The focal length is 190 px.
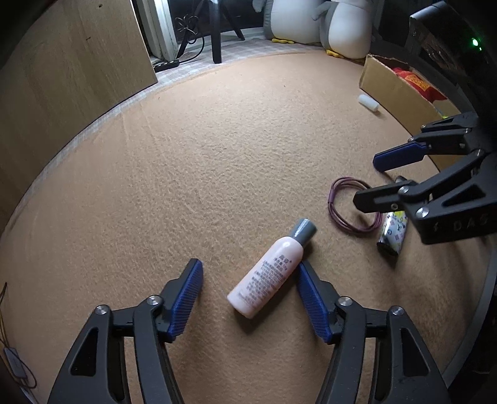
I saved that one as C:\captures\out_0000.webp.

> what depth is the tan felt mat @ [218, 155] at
16.6 cm
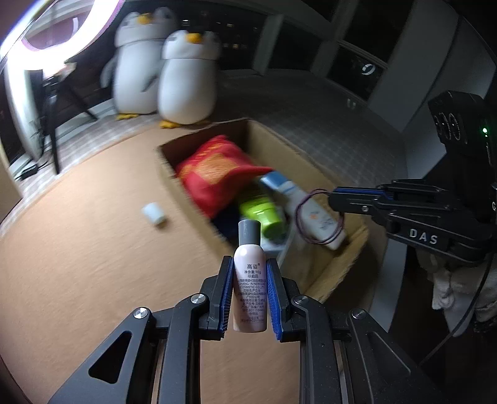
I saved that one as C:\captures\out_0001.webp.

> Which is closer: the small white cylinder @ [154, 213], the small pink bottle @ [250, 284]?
The small pink bottle
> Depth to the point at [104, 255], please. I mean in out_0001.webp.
18.4 cm
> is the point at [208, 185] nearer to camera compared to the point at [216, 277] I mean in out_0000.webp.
No
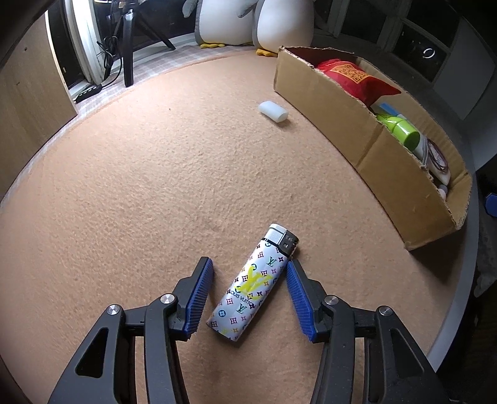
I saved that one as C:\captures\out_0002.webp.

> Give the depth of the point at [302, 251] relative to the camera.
13.3 cm
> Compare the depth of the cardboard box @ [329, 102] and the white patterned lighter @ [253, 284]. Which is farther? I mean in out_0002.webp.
The cardboard box
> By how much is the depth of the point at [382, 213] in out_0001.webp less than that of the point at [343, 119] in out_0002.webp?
3.6 cm
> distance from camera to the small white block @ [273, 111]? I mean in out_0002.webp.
18.1 cm
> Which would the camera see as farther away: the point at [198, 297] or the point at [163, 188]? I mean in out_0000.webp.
The point at [163, 188]
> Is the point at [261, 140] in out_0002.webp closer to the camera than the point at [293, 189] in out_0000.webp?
No
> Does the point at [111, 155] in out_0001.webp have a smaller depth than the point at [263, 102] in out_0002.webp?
No
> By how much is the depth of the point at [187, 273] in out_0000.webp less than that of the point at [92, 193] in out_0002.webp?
4.0 cm
